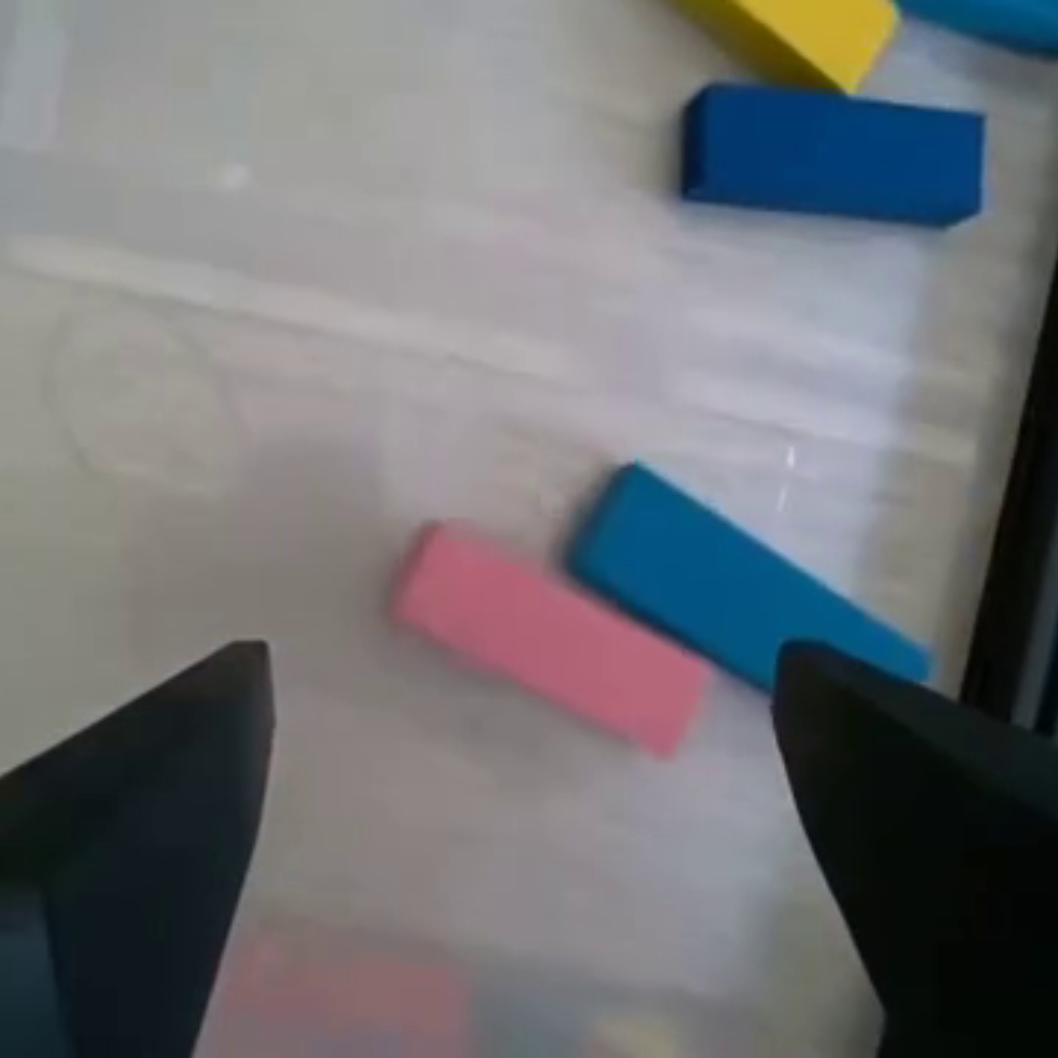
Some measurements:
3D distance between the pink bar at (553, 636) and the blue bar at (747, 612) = 47 mm
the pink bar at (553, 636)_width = 26 mm
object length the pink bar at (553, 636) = 78 mm
